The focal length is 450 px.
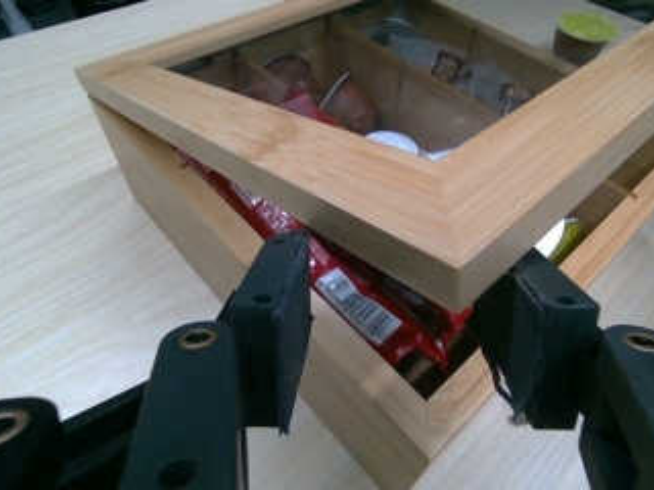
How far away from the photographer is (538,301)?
7.1cm

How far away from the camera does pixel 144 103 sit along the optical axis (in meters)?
0.178

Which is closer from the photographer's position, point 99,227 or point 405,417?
point 405,417

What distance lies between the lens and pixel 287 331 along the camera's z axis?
3.04 inches

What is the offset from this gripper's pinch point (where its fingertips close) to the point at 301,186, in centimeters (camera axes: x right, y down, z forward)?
(-2.3, -2.0, -1.9)

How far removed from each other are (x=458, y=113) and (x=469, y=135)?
13 mm

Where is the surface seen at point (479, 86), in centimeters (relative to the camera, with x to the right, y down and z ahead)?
(9.4, -9.8, 26.7)

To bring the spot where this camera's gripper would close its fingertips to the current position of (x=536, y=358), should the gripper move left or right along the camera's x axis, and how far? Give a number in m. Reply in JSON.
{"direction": "right", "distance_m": 0.017}

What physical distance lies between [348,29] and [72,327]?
0.756 feet

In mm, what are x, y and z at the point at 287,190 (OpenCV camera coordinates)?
(-9, -12, 100)

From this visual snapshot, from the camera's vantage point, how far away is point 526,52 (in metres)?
0.262

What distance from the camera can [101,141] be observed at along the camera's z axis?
1.057 ft

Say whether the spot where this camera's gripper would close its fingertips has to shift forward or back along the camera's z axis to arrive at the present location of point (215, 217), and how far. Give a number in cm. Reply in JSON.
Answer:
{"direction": "forward", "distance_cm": 6.3}

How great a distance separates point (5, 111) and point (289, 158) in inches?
13.50

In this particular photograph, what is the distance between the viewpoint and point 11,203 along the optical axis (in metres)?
0.284

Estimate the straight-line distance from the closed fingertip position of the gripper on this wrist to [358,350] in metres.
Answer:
0.039

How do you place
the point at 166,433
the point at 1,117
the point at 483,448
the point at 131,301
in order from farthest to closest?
the point at 1,117 > the point at 131,301 > the point at 483,448 > the point at 166,433

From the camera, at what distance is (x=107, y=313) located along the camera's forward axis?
0.769 ft

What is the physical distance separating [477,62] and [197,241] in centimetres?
20.4

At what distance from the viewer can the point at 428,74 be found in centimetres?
24.3

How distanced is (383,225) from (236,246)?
0.096 meters

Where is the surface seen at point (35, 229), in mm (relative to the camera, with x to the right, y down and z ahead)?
(-170, -9, 271)

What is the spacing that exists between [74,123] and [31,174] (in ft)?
0.185

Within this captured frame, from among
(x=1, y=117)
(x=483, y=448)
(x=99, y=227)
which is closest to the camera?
(x=483, y=448)

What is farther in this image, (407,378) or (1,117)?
(1,117)

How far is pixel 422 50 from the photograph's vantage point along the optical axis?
0.891 feet

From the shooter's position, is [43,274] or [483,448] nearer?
[483,448]
